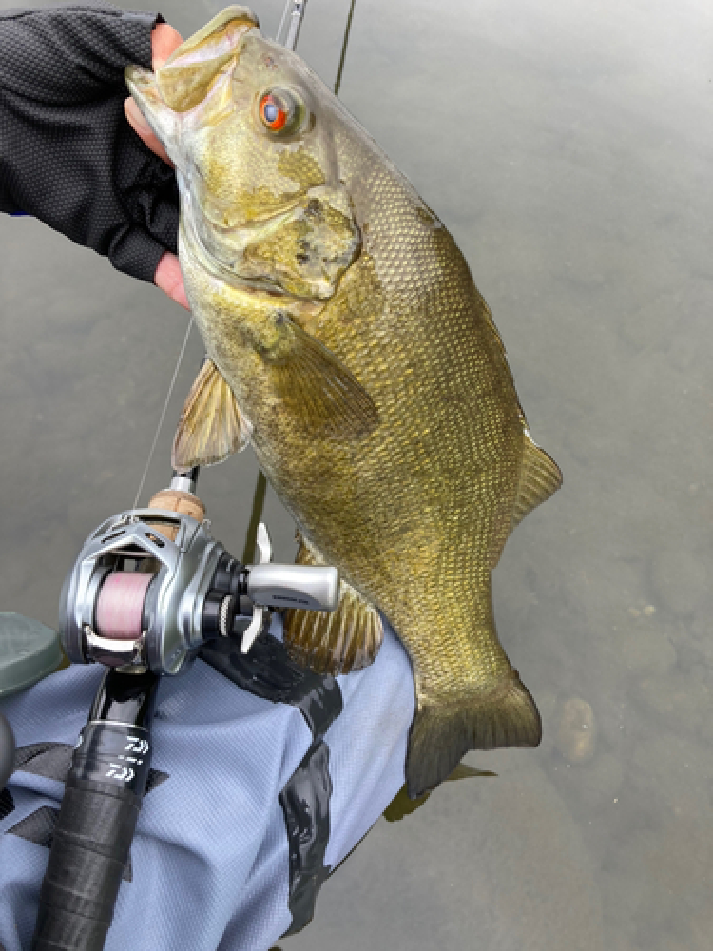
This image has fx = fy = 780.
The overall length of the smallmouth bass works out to 13.0 inches.
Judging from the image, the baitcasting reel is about 4.1 inches long.
